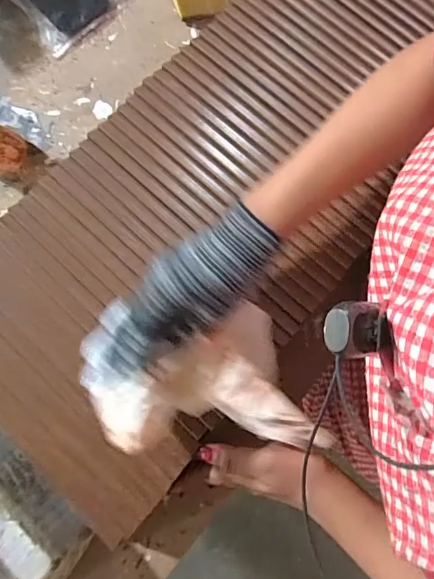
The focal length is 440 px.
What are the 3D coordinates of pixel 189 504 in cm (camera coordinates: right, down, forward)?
(-1.7, 21.6, 55.3)

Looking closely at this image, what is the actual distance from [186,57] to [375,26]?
21.5cm

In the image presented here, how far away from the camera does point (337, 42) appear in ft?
1.40

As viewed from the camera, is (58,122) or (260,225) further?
(58,122)

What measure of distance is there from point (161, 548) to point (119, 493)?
0.14m

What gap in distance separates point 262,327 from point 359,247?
0.12 meters

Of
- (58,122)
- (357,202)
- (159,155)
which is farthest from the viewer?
(58,122)

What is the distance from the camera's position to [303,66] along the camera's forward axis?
17.10 inches

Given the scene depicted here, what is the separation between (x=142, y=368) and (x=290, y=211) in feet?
0.53

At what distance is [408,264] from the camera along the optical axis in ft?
0.68

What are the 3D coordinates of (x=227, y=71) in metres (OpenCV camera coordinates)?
(0.012, -0.244, 0.452)

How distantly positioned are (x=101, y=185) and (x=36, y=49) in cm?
30.2

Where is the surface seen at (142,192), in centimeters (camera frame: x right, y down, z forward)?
(-7.0, -10.7, 46.4)

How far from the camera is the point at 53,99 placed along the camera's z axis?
0.62 meters

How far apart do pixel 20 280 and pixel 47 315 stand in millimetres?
45

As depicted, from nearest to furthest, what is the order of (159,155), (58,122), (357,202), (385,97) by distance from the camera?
1. (385,97)
2. (357,202)
3. (159,155)
4. (58,122)

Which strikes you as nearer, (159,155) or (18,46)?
(159,155)

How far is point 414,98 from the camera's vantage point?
0.30 m

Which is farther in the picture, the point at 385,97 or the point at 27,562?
the point at 27,562

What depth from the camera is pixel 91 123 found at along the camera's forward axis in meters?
0.60

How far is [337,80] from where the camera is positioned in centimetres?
42.4

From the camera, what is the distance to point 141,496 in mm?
453

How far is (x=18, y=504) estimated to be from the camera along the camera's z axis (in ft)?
1.67
